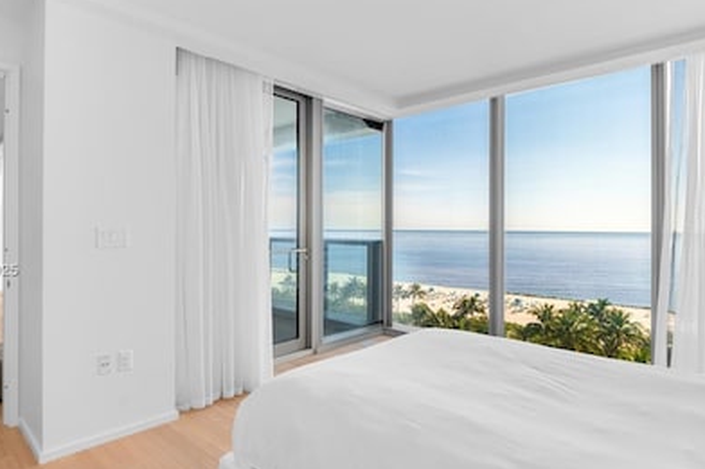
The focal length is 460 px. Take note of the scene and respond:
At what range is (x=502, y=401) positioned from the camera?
5.34ft

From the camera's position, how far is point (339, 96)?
429cm

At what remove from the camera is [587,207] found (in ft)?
13.3

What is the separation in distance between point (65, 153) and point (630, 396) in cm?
291

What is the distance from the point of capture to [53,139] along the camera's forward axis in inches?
99.3

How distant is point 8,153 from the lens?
9.77 ft

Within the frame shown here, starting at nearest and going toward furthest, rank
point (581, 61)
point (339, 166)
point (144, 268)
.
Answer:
point (144, 268) → point (581, 61) → point (339, 166)

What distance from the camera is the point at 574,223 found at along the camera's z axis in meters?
4.14

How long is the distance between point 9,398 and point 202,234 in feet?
5.13

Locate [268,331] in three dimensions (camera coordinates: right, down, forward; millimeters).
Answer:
(-670, 799, 3698)

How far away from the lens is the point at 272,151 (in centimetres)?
387

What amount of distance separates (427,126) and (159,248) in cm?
328

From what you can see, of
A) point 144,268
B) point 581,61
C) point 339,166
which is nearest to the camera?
point 144,268

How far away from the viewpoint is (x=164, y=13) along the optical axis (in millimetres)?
2902

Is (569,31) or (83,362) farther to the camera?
(569,31)

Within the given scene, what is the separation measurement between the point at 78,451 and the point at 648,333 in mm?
4059

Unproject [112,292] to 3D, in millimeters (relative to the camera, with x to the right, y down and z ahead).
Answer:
(-1402, 350, 2725)

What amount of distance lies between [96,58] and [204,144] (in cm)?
83

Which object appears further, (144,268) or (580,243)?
(580,243)

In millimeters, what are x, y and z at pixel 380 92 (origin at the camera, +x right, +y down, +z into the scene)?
(278, -1353, 4613)

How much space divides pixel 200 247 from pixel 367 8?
188 cm

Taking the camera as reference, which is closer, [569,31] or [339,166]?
[569,31]

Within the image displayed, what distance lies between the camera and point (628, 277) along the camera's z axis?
3724 millimetres
